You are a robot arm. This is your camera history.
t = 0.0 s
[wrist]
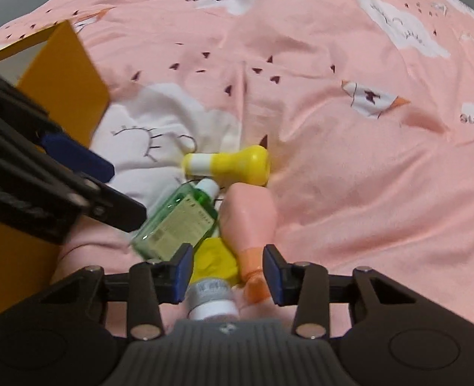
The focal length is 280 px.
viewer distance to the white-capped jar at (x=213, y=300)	198 millimeters
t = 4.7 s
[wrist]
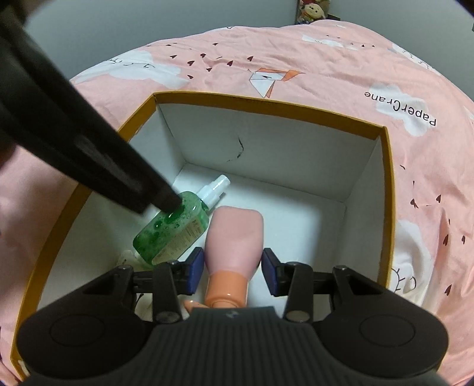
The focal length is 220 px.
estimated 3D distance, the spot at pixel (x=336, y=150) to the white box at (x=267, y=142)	64 millimeters
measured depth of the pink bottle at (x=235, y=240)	139 millimeters
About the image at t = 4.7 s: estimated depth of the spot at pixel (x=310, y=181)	221 millimeters
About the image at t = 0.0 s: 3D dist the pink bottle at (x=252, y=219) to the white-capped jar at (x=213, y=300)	69 millimeters
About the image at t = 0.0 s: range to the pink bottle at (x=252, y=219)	221 millimeters
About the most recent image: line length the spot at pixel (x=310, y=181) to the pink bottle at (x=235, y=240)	122 millimeters
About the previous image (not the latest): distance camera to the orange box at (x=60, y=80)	207 millimeters
